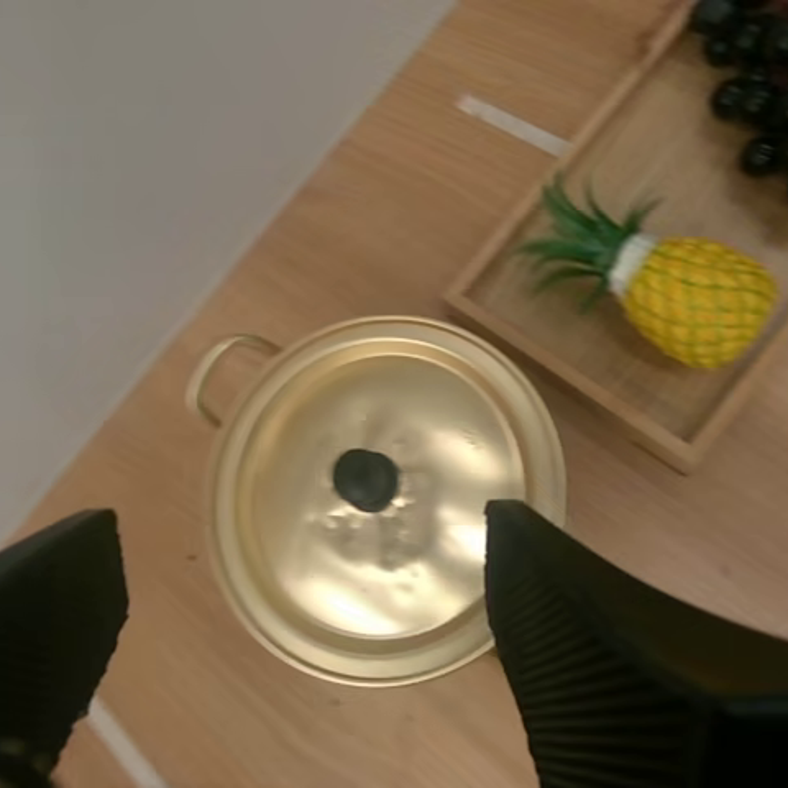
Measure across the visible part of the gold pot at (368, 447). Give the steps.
True span: about 16.9 cm
Opposite edges: (358, 320), (414, 682)
Span in the image = sqrt((414 - 358)^2 + (682 - 320)^2) = 366 px
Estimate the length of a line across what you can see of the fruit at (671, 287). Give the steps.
True span: about 10.9 cm
Opposite edges: (554, 229), (759, 332)
Span in the image = sqrt((759 - 554)^2 + (332 - 229)^2) = 229 px
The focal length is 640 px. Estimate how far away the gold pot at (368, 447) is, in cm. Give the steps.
Distance from the camera = focal length * true span / span in the image = 640 * 16.9 / 366 = 29.6 cm
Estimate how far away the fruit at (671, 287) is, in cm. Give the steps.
Distance from the camera = focal length * true span / span in the image = 640 * 10.9 / 229 = 30.5 cm
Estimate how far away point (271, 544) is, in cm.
30.5
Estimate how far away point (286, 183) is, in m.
0.440
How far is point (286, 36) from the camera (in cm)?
36.9
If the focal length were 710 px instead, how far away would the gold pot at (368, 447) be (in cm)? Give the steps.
Distance from the camera = focal length * true span / span in the image = 710 * 16.9 / 366 = 32.8 cm
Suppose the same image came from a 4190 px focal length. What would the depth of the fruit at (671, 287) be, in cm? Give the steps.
Distance from the camera = focal length * true span / span in the image = 4190 * 10.9 / 229 = 199.4 cm
